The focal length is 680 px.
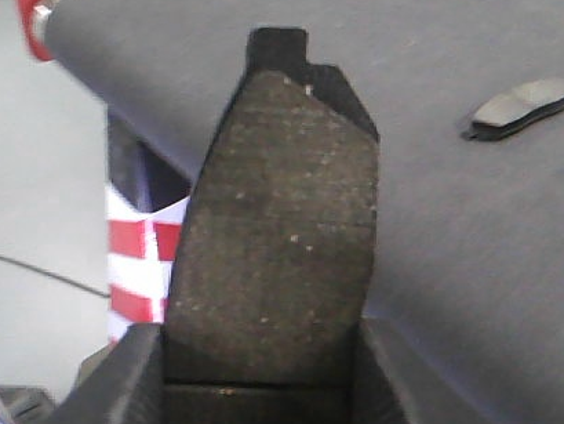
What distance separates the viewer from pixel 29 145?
1.948m

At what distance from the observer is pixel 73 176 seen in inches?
72.68

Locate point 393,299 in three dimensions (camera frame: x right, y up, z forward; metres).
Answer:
(0.073, -0.057, 0.450)

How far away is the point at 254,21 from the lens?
2.326 feet

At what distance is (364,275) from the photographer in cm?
12.1

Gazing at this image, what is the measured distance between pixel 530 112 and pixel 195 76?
296 millimetres

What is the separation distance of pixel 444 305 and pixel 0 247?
143.6 centimetres

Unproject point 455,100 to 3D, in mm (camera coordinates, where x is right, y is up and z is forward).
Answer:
(149, 96, 590)

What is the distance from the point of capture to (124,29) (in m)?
0.710

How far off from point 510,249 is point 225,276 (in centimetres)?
37.7

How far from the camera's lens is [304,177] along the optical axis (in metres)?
0.117

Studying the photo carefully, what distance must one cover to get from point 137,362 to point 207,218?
26mm

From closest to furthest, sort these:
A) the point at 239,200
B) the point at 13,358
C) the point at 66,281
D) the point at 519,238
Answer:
the point at 239,200, the point at 519,238, the point at 13,358, the point at 66,281

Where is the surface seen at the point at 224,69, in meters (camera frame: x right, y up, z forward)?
(-0.055, 0.135, 0.640)

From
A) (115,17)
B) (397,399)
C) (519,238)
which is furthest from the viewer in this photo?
(115,17)

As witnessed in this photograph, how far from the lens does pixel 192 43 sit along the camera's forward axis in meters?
0.680

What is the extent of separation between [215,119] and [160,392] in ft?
1.598

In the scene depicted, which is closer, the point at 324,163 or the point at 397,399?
the point at 397,399

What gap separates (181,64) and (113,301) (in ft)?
1.929

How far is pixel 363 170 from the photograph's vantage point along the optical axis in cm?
11.9

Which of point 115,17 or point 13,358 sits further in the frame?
point 13,358

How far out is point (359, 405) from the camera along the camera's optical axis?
4.64 inches

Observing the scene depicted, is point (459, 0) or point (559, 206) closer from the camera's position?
point (559, 206)
